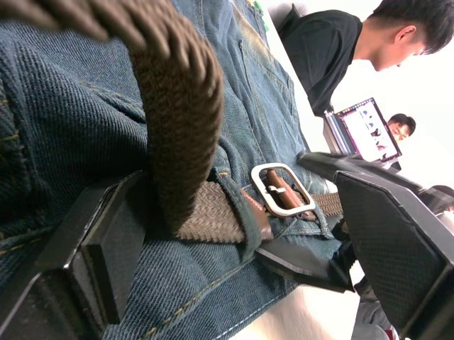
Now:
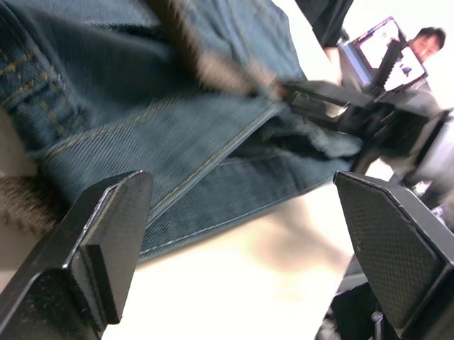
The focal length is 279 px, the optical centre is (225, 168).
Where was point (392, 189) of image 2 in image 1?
on the gripper
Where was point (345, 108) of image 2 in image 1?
hidden
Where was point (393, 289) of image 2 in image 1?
on the gripper
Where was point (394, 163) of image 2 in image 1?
hidden
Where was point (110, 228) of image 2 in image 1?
on the gripper
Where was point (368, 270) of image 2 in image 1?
on the gripper
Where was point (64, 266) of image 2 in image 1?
on the gripper
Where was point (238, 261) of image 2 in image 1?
out of view
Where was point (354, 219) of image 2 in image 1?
on the gripper
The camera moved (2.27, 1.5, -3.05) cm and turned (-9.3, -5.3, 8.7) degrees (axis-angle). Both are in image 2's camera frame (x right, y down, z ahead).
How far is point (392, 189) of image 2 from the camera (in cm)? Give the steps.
Same point in image 1: it moves with the camera, so can't triangulate
Depth ~ 7.5 cm
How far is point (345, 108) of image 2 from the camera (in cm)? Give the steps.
Same point in image 1: hidden, so can't triangulate
Depth ~ 20.7 cm
